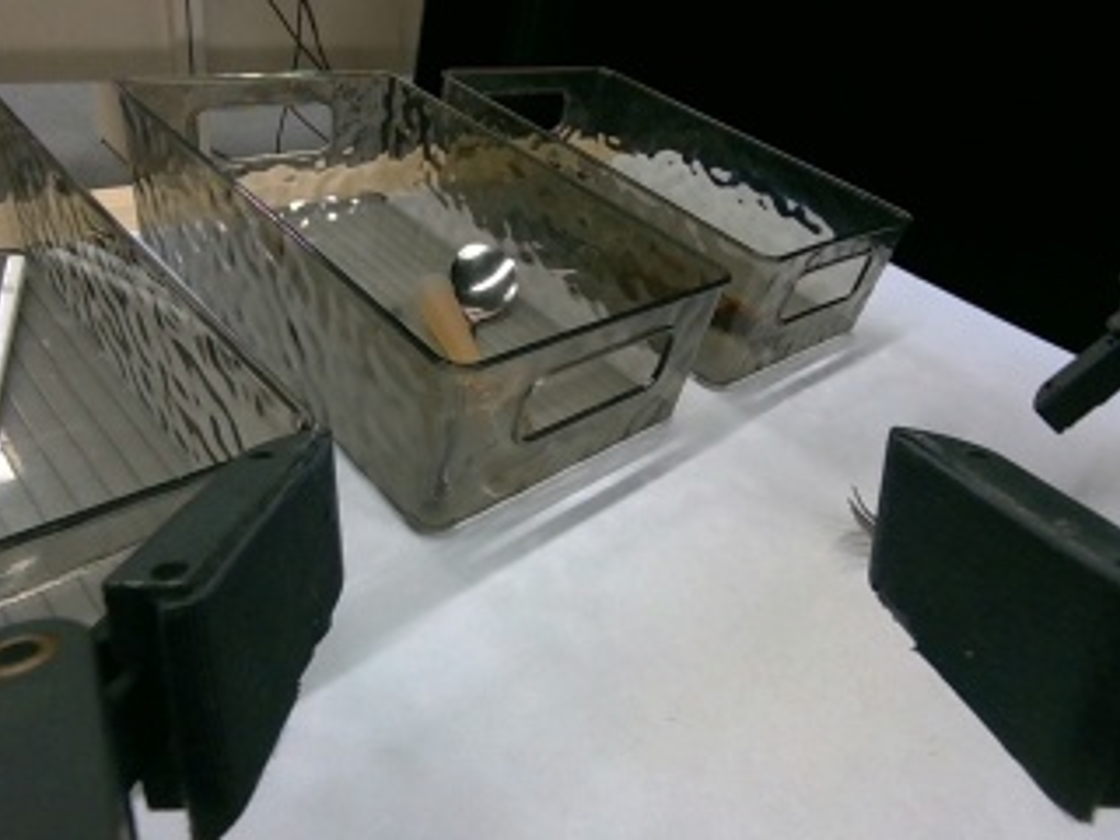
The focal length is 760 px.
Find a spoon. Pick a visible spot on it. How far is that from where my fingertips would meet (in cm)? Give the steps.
Where the fingertips would meet: at (613, 471), depth ≈ 11.4 cm
Spoon: at (484, 271), depth ≈ 37.7 cm
Forward = object depth - fingertip depth = 37.7 - 11.4 = 26.3 cm
Right of the fingertips ≈ -4.1 cm
Down from the fingertips ≈ -8.2 cm
Straight-line distance = √(forward² + right² + down²) = √(26.3² + (-4.1)² + (-8.2)²) = 27.9 cm
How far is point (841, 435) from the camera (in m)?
0.38
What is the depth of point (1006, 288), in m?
0.77
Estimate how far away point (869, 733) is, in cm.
24.7
